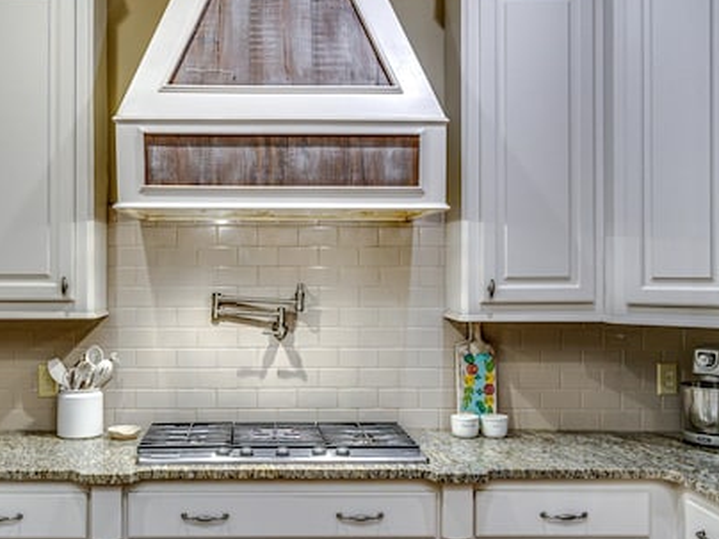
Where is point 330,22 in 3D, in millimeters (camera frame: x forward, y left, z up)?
(2473, 92, 755)

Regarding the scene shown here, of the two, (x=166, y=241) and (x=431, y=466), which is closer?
(x=431, y=466)

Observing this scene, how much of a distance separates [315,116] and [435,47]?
0.71m

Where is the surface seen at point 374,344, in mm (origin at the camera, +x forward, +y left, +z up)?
(2883, -51, -265)

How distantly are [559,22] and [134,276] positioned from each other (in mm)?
1640

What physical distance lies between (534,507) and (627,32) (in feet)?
4.77

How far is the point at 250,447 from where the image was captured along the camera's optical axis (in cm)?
243

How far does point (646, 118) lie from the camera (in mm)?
2513

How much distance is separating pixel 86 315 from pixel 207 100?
779 millimetres

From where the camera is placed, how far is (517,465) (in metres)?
2.41

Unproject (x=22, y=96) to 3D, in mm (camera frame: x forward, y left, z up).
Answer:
(2442, 1054, 541)

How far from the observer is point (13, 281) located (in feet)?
8.02

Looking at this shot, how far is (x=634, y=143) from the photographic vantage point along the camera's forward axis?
254cm

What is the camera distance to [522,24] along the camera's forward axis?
2.62 meters

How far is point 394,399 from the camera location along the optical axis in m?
2.88

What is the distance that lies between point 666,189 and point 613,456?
2.69 ft

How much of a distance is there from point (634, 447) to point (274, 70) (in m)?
1.65

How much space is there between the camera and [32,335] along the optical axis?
9.01 ft

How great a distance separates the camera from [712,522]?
2.20 meters

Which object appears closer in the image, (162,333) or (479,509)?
(479,509)
